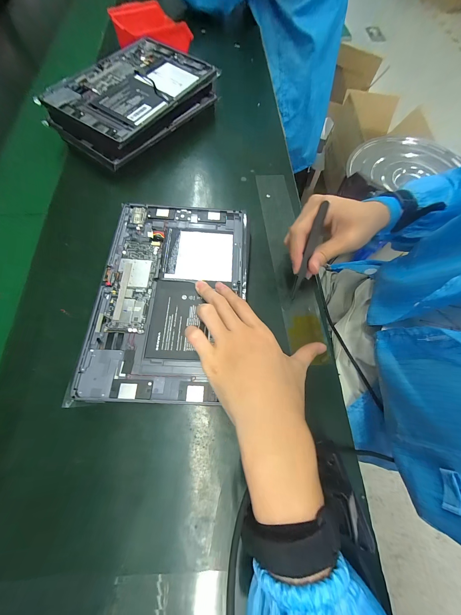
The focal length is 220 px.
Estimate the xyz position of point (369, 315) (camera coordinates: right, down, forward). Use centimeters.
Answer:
(20.4, 1.2, 33.0)

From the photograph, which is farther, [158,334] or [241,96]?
[241,96]

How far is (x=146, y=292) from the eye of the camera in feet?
0.881

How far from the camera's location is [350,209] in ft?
0.797

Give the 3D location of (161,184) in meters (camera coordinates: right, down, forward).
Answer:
(-0.115, -0.204, 0.372)

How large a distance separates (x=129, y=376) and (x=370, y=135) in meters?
1.457

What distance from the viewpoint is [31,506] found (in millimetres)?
217

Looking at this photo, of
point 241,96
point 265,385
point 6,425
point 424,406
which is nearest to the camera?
point 265,385

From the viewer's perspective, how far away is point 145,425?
0.792 ft

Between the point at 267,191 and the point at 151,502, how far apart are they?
0.431 m

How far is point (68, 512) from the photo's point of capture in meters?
0.217

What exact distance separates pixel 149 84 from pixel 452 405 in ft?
1.995

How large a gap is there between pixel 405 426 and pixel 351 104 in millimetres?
1333

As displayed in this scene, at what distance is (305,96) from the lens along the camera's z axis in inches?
28.36

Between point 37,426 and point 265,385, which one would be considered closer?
point 265,385

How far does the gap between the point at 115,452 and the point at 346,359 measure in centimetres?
33.7

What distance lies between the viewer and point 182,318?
0.844ft

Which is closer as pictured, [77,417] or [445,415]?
[445,415]

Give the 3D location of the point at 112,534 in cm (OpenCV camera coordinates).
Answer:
(-10.8, 20.9, 20.7)

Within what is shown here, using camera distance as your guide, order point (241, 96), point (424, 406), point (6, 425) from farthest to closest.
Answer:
point (241, 96) → point (6, 425) → point (424, 406)

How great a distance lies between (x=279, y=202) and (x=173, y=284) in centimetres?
22.3

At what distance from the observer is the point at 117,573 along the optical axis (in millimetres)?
195

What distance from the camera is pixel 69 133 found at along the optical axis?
0.369m
